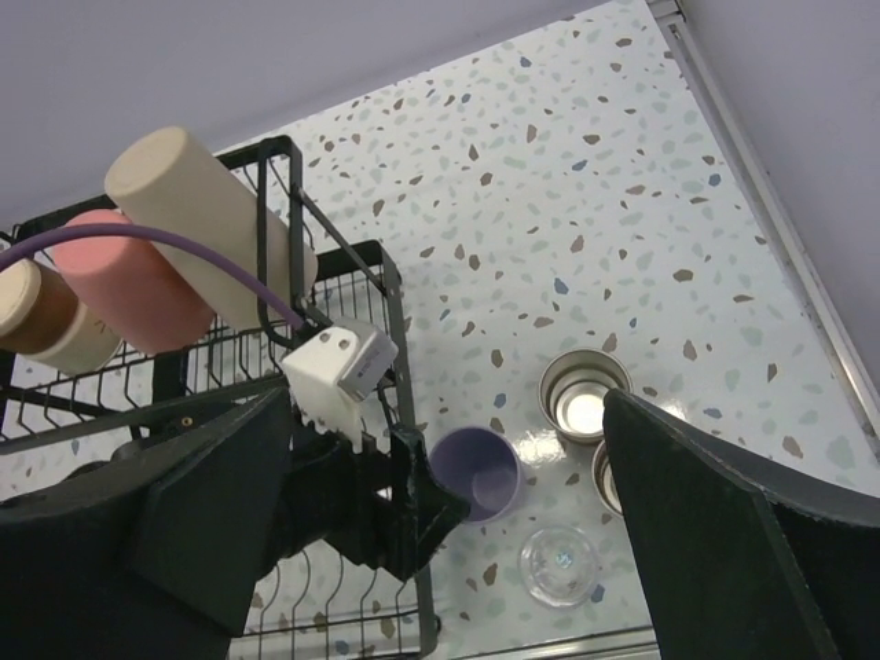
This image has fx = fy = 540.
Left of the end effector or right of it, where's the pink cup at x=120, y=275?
Left
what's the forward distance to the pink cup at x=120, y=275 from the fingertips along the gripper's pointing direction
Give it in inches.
7 inches
